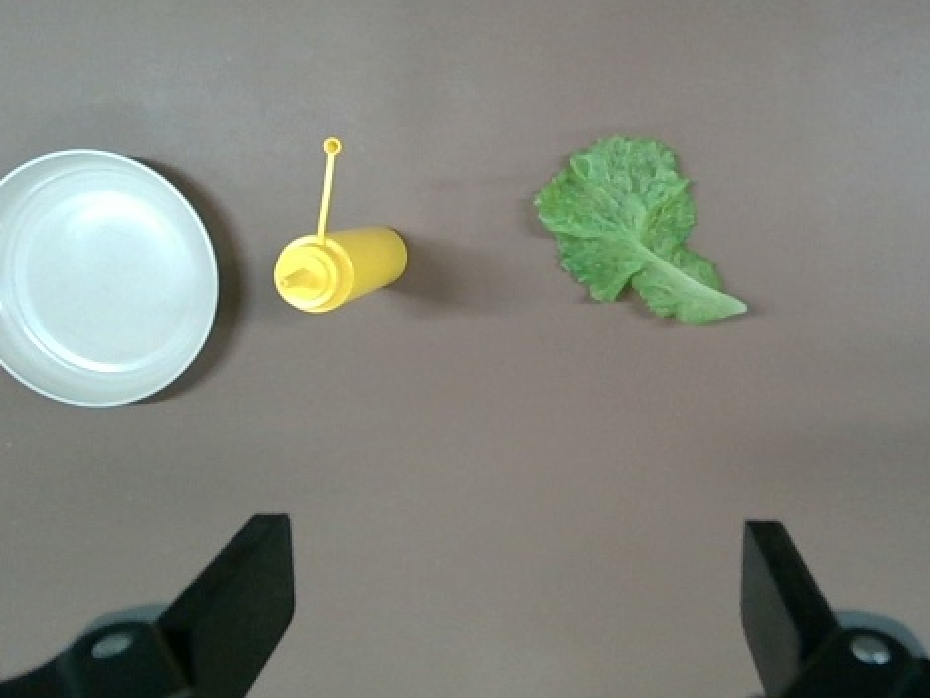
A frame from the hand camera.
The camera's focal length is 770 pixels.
(1) If this photo were mirrored horizontally, which would appear on the left, the green lettuce leaf or the yellow squeeze bottle near column 324, row 269?
Solution: The green lettuce leaf.
(2) Does nudging the yellow squeeze bottle near column 324, row 269 toward the right edge of the picture mean closing in on the green lettuce leaf sideways?
Solution: Yes.
